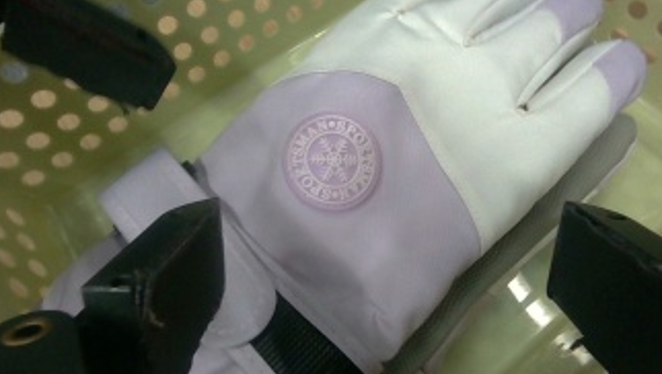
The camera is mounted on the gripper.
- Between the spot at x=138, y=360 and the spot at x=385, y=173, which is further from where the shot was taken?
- The spot at x=385, y=173
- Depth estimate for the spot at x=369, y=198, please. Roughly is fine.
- Around 136 millimetres
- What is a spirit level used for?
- A spirit level is used to check whether a surface is perfectly horizontal or vertical.
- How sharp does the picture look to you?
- Somewhat soft and grainy.
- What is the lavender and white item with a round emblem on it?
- It is a glove, with lavender and white panels.
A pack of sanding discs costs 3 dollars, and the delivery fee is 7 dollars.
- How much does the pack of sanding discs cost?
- The pack of sanding discs costs 3 dollars.
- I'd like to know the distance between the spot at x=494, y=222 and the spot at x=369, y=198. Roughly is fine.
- Around 37 millimetres
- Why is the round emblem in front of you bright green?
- It isn't green; it's pinkish purple.
